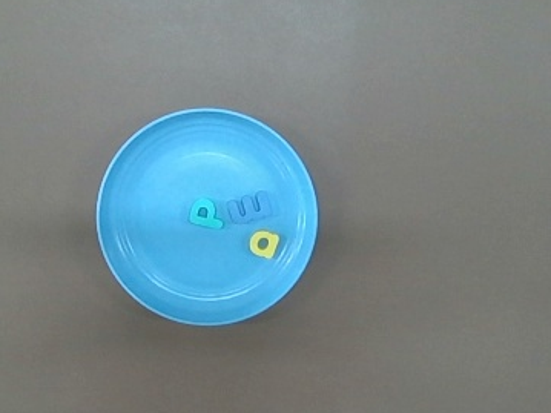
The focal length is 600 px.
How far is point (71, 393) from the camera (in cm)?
59.6
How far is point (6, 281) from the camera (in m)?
0.575
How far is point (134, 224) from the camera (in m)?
0.548
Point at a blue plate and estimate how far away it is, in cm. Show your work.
Pixel: (206, 206)
Edges: (97, 217), (316, 217)
Apparent size = 316 - 97 = 219 px
Physical size ~ 19.5 cm
Distance from the camera = focal length * physical size / apparent size = 600 * 19.5 / 219 = 53.4 cm
